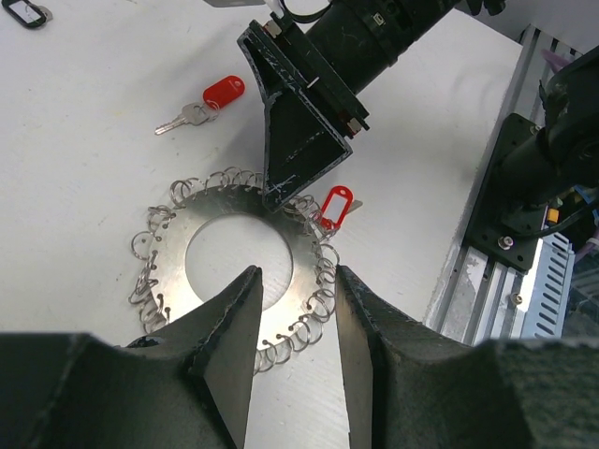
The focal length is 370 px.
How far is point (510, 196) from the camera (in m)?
0.38
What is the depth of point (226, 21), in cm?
40.9
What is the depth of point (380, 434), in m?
0.07
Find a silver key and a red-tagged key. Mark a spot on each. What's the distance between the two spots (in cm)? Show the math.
Silver key: pixel (194, 114), depth ≈ 34.8 cm
Red-tagged key: pixel (221, 94), depth ≈ 35.8 cm
Gap in the image plane ≈ 3.3 cm
Depth gap = 35.8 - 34.8 = 1.0 cm
Total distance = √(gap in the image plane² + depth gap²) = √(3.3² + 1.0²) = 3.4 cm
